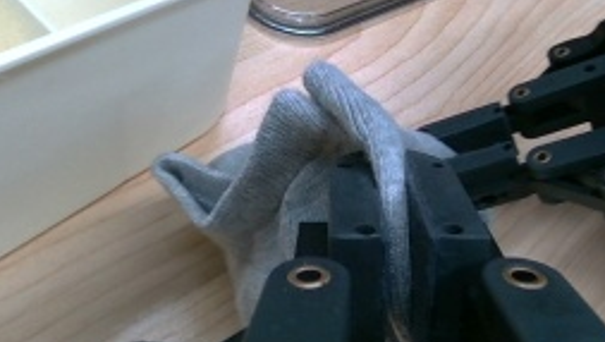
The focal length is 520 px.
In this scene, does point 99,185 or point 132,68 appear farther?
point 99,185

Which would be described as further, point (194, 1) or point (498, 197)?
point (498, 197)

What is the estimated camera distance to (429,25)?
0.260 meters

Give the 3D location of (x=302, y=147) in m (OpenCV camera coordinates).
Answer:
(0.000, -0.005, 0.107)

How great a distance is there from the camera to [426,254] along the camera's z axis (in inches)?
2.96

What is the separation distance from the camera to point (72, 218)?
167 mm

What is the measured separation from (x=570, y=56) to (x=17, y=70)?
0.175 m

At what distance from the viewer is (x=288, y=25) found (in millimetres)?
236

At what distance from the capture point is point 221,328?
0.158m

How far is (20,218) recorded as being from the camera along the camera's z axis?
0.144 meters

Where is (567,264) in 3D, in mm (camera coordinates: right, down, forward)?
(104, 37, 196)

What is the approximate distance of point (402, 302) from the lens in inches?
3.33

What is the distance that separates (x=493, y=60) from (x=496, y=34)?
22mm

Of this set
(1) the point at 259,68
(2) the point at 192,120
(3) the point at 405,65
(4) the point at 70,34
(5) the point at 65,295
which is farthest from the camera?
(3) the point at 405,65

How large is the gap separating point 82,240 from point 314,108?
99 millimetres

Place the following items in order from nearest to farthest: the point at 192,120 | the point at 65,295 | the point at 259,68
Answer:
the point at 65,295 < the point at 192,120 < the point at 259,68

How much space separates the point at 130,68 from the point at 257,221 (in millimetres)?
48

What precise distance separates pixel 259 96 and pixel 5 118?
11.1 cm

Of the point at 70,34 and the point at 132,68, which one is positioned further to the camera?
the point at 132,68

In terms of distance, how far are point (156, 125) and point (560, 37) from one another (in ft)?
0.762

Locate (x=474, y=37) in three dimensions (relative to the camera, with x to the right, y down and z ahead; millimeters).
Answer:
(89, -69, 262)

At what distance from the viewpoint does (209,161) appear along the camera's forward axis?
7.43 inches

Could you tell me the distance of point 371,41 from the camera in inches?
9.59
